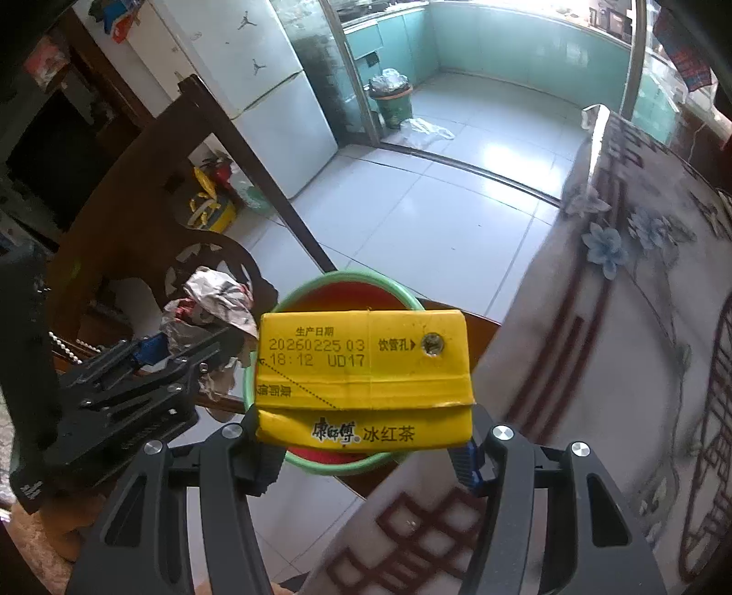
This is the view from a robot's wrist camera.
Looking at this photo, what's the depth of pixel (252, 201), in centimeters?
About 144.7 cm from the camera.

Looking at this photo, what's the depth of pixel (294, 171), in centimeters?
About 139.8 cm from the camera.

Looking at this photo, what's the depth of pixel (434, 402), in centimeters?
About 7.4 cm from the camera.

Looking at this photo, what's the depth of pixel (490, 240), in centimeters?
About 106.4 cm from the camera.

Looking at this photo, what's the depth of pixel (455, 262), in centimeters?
About 106.7 cm from the camera.

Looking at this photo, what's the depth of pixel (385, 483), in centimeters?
About 20.1 cm from the camera.

